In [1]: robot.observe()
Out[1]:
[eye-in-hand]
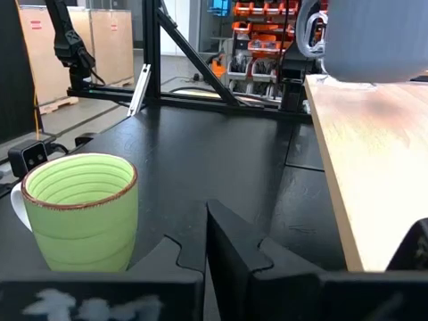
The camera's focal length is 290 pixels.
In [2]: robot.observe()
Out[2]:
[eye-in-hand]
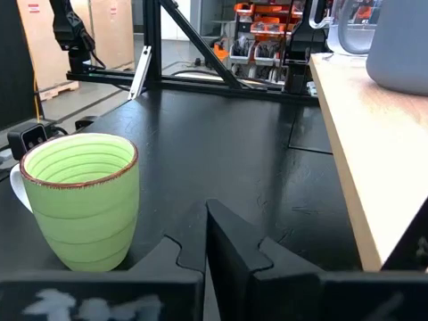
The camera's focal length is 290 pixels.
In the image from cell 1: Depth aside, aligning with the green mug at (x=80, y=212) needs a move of 8 cm to the left and 5 cm down.
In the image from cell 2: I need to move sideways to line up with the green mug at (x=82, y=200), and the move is 8 cm to the left.
